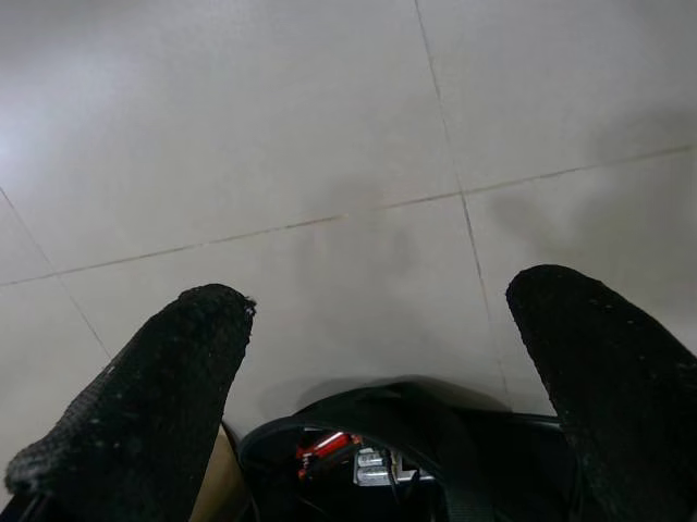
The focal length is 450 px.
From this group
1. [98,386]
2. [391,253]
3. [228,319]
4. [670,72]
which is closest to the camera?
[98,386]

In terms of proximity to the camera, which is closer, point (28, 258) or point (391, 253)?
point (391, 253)

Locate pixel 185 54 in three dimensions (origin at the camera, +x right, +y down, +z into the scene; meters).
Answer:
(-0.148, -0.188, 0.397)

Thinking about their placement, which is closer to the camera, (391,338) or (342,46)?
(342,46)

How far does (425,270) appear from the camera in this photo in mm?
429

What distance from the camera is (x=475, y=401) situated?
500 millimetres

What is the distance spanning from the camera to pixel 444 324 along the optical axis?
1.514 ft

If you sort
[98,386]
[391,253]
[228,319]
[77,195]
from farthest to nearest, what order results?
[77,195]
[391,253]
[228,319]
[98,386]

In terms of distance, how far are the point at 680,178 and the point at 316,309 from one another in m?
0.354

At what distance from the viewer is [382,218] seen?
0.410 meters

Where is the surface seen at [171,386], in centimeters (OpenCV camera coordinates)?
(-2.7, 1.9, 6.6)

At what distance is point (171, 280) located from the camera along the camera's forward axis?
22.31 inches

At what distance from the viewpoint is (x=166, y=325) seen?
2.99 inches

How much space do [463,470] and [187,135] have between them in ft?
1.369

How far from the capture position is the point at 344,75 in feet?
1.162

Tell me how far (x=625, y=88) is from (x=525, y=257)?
0.504 feet

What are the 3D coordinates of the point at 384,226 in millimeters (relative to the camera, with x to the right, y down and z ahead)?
(33, -33, 414)

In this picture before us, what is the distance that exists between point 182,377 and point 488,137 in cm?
33.7

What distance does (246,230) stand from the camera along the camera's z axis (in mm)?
480

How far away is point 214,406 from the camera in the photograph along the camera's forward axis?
8.0cm

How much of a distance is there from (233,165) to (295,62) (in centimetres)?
12.6

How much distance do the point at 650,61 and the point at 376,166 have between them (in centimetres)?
20.8

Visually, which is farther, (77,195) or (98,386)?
(77,195)
